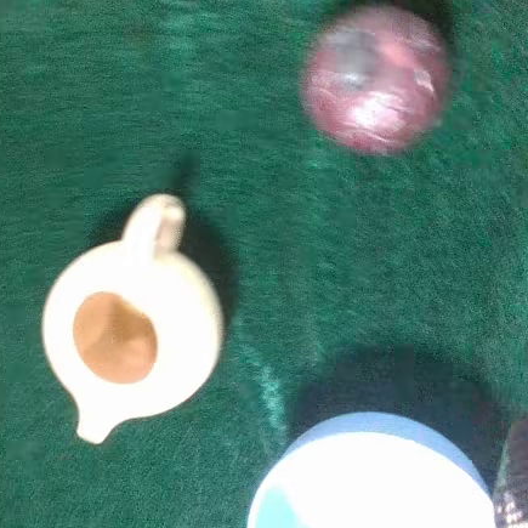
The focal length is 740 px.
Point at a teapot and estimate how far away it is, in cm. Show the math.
Location: (131, 335)
Edges: (45, 351), (211, 285)
Apparent size = sqrt((211 - 45)**2 + (351 - 285)**2) = 179 px
True size ~ 9.1 cm
Depth = focal length * true size / apparent size = 740 * 9.1 / 179 = 37.6 cm
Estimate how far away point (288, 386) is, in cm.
38.7
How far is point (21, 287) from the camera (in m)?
0.426
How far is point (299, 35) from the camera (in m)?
0.354
